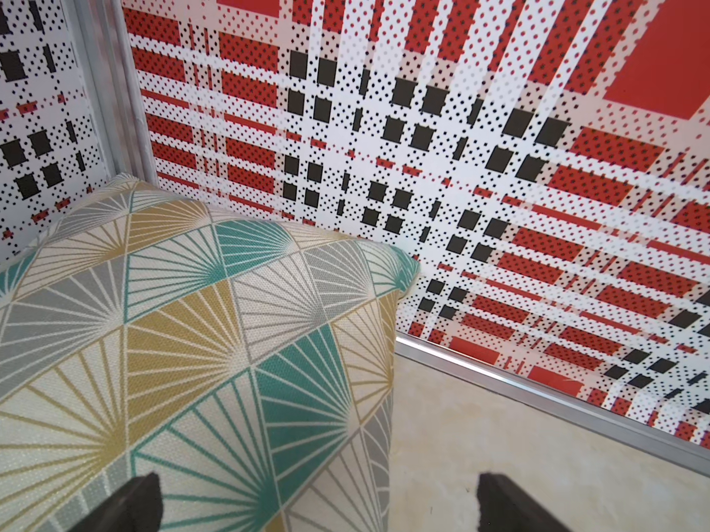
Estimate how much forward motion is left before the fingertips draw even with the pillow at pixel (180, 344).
11 centimetres
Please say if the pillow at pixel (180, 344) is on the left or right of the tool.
left
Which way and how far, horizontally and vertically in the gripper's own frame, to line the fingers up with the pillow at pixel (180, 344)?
left: 8 centimetres; down: 3 centimetres
